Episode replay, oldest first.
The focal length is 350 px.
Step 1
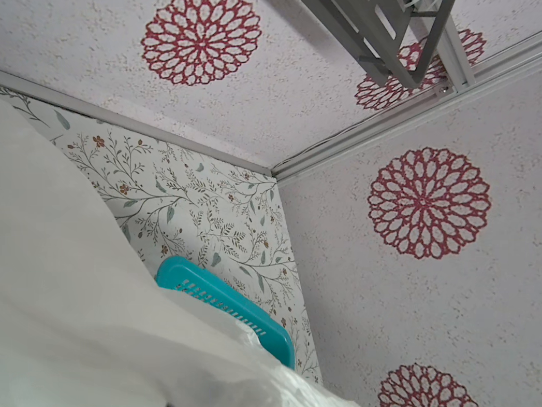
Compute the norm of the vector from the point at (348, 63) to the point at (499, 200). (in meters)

0.365

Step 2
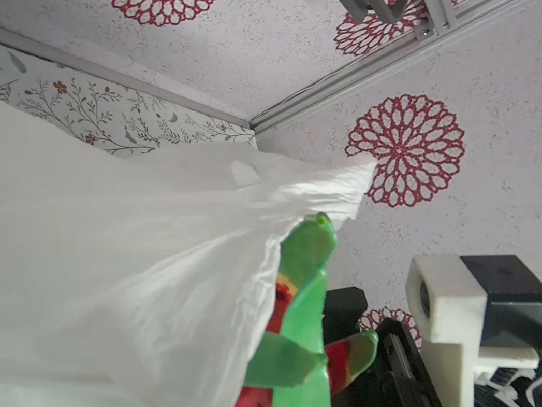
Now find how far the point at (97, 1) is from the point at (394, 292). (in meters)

0.711

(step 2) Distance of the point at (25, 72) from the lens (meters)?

0.378

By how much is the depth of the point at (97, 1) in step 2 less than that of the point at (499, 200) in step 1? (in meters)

0.289

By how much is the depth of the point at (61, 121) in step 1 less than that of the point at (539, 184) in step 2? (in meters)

0.235

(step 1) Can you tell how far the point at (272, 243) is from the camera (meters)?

0.718

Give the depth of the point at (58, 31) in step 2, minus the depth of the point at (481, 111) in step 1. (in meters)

-0.313

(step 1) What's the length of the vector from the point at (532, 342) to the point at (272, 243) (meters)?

0.447

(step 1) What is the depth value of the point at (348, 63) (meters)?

0.610

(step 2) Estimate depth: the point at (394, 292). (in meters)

0.756

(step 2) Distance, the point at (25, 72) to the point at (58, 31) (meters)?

0.089

